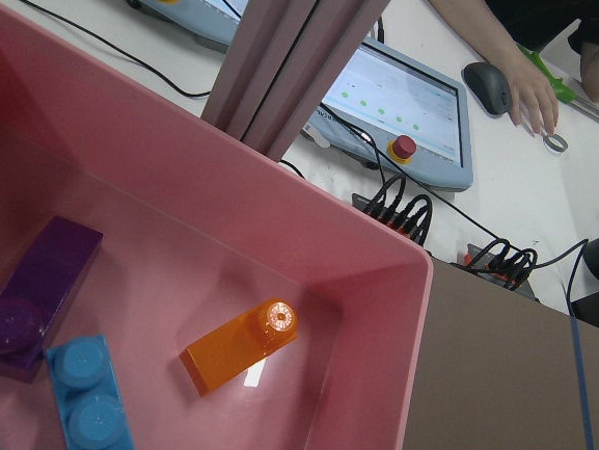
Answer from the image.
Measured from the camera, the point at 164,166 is 12.7 inches away.
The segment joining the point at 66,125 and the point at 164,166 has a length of 2.7 inches.
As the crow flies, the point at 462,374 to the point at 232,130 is 11.0 inches.
